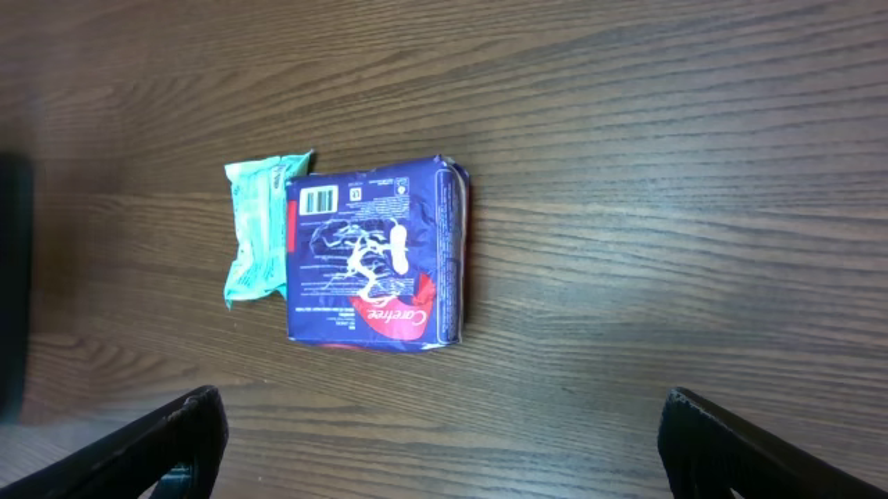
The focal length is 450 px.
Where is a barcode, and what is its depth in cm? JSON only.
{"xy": [319, 198], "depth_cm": 31.1}
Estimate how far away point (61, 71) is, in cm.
54.4
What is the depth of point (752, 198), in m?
0.263
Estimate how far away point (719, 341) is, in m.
0.265
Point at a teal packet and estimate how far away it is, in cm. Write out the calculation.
Location: (257, 275)
Opposite edges: (266, 294), (268, 159)
Apparent size = √((268 − 266)² + (294 − 159)²) = 135 px
Real size ≈ 11.5 cm
Distance = focal length × real size / apparent size = 450 × 11.5 / 135 = 38.3 cm
